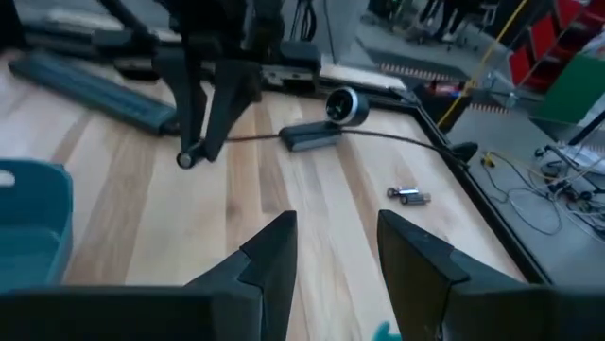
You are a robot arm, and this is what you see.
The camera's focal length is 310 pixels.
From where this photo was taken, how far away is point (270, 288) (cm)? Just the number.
6.7
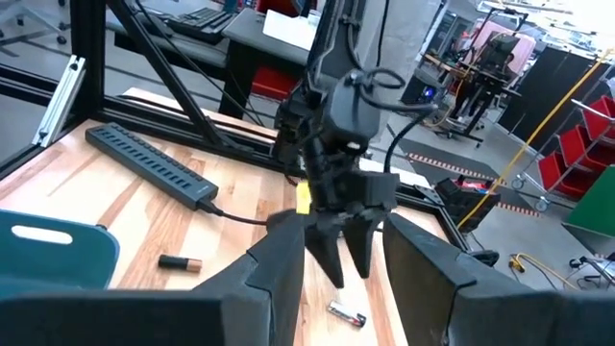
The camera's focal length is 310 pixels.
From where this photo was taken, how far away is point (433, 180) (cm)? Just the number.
324.5
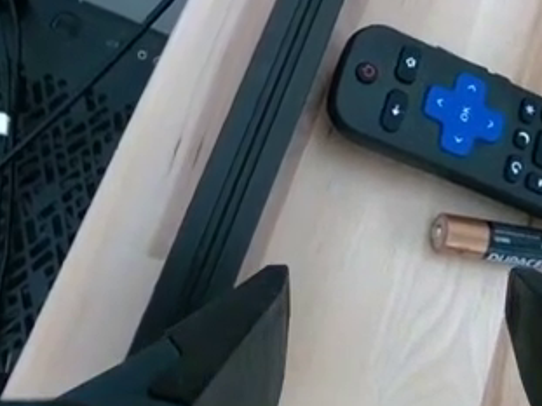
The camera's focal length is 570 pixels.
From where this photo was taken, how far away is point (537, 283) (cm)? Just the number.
8.9
